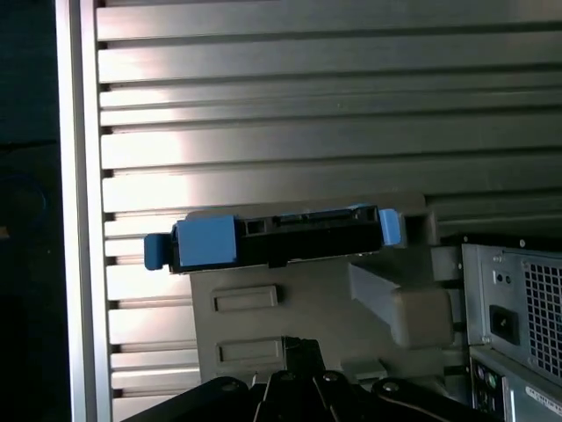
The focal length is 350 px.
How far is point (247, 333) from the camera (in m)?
0.305
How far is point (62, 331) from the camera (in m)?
1.064
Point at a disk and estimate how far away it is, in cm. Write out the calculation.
Location: (281, 236)
Opposite edges: (144, 244), (400, 230)
Size in the image = sqrt((400 - 144)^2 + (244 - 230)^2) = 256 px
True size: about 11.3 cm
Distance = focal length * true size / size in the image = 350 * 11.3 / 256 = 15.4 cm
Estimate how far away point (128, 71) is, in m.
0.316
